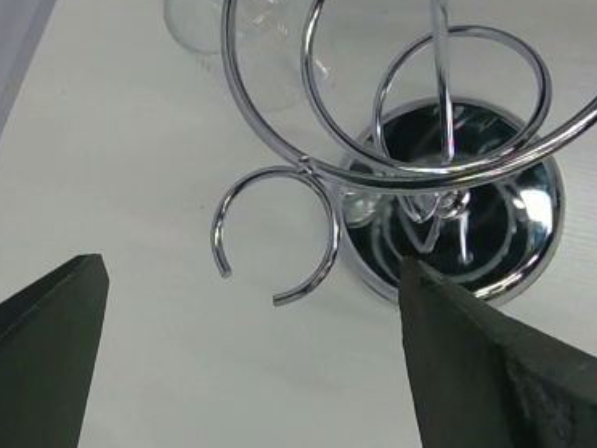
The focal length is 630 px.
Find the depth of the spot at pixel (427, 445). around 12.9 centimetres
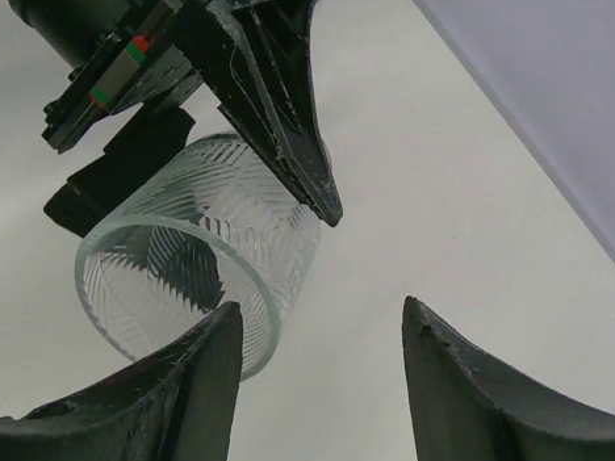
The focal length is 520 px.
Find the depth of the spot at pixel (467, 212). around 49.0 centimetres
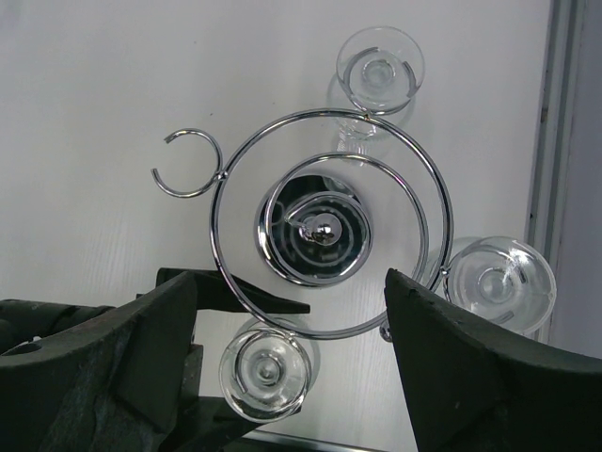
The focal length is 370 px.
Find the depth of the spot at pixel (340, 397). around 45.5 centimetres
